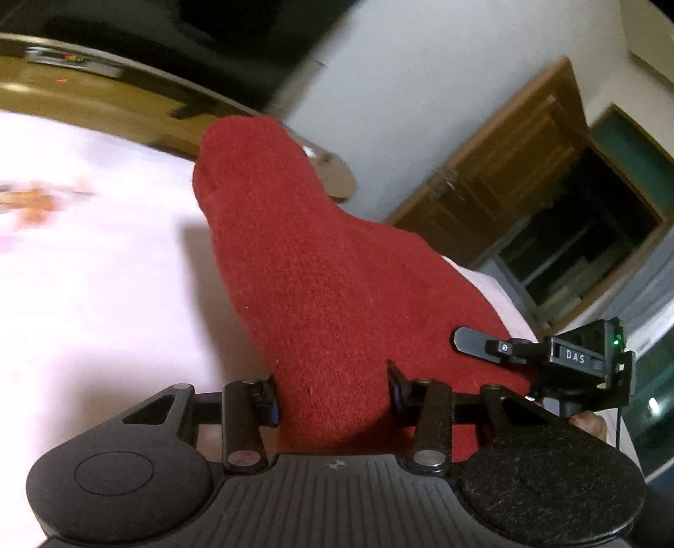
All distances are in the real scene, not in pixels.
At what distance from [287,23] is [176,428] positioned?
0.79m

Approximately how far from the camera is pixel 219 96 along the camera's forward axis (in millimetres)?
622

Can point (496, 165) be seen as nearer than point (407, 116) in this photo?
No

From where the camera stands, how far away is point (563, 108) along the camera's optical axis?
3.713 feet

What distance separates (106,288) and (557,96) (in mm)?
1863

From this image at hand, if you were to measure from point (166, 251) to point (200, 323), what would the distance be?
8.0 centimetres

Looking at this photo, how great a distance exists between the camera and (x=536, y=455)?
0.05 meters

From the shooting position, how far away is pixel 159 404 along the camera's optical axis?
0.274 ft

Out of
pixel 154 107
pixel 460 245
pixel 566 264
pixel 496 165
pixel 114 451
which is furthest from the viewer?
pixel 566 264

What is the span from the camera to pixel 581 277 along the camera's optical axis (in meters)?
2.68

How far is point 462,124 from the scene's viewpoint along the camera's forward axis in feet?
4.20

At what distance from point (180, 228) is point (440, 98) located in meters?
1.30

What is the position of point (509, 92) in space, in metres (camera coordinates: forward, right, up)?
(1.155, 0.851, 0.993)

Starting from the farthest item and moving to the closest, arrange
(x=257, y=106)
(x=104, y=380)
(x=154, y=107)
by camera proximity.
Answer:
(x=257, y=106), (x=154, y=107), (x=104, y=380)

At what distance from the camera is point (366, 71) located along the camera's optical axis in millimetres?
940

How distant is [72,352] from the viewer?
0.474 ft

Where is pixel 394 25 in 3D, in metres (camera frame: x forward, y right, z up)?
(0.798, 0.198, 0.941)

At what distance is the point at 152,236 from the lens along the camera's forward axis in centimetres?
25.2

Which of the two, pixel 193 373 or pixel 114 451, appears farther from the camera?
pixel 193 373

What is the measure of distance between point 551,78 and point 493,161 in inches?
23.08

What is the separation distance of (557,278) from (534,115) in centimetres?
232.1

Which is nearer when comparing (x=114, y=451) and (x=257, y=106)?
(x=114, y=451)

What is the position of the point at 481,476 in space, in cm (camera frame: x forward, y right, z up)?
(5.1, 2.9, -3.8)
